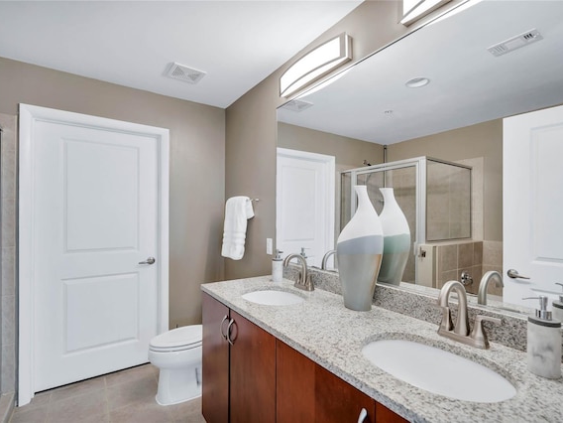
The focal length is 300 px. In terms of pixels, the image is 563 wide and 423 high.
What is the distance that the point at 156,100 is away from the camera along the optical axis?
2.55 metres

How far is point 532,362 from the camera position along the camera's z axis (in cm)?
78

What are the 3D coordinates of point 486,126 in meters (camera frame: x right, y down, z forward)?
(0.74, -0.30, 1.06)

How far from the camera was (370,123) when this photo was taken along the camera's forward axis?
1.50 meters

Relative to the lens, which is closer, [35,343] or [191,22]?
[191,22]

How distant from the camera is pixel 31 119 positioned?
2.11m

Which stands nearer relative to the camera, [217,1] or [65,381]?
[217,1]

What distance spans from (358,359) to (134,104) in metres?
2.48

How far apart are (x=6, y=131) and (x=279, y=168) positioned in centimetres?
179

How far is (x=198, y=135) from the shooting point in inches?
109

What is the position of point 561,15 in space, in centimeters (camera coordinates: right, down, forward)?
(84, -59, 88)

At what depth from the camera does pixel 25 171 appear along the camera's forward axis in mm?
2065

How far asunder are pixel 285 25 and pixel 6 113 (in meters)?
1.90

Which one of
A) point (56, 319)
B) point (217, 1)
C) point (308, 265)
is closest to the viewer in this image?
point (217, 1)

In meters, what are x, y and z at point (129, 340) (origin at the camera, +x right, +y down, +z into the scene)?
(-1.22, 1.04, 2.48)

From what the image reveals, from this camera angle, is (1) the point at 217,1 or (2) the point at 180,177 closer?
(1) the point at 217,1

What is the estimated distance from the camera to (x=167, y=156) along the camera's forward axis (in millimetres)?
2578

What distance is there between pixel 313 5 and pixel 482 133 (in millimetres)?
1016

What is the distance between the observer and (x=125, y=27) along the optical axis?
5.57 feet

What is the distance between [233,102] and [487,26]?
208cm

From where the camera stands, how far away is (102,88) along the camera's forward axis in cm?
234

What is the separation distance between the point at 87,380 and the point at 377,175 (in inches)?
100

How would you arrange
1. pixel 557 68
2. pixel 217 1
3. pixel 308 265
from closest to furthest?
pixel 557 68
pixel 217 1
pixel 308 265
